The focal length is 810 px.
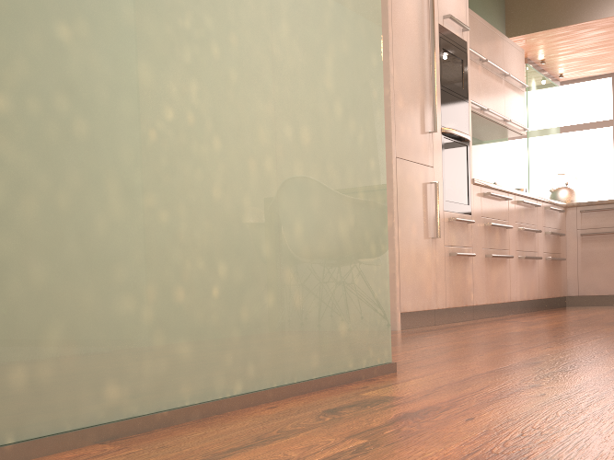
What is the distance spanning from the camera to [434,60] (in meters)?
4.73

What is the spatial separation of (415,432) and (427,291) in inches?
133

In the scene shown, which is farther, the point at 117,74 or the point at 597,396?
the point at 597,396

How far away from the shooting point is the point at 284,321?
5.67ft

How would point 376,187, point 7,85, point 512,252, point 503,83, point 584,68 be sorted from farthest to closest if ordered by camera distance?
point 584,68, point 503,83, point 512,252, point 376,187, point 7,85

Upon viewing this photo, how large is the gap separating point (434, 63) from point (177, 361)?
363 centimetres

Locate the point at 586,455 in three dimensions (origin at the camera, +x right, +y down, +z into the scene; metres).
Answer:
(0.36, 0.29, 1.05)

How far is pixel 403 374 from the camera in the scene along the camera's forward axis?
6.87 feet

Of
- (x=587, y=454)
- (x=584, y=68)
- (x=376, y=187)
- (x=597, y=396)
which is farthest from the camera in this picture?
(x=584, y=68)

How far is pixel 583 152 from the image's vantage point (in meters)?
12.3

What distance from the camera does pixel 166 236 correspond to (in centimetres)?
142

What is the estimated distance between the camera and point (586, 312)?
19.2 ft

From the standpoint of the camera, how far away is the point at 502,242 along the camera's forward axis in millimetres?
5754

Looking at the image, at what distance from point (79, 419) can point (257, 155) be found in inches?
27.3

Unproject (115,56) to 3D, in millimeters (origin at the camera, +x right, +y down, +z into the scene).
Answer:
(-313, -281, 1351)

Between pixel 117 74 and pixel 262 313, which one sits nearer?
pixel 117 74

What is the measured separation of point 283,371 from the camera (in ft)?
5.61

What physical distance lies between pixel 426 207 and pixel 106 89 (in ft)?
11.3

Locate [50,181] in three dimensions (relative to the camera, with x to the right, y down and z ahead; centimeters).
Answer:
(-38, -7, 121)

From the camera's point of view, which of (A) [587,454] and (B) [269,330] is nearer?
(A) [587,454]

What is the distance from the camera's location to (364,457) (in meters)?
1.07

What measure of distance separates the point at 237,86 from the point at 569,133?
37.7 feet

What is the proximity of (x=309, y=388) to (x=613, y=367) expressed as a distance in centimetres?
85
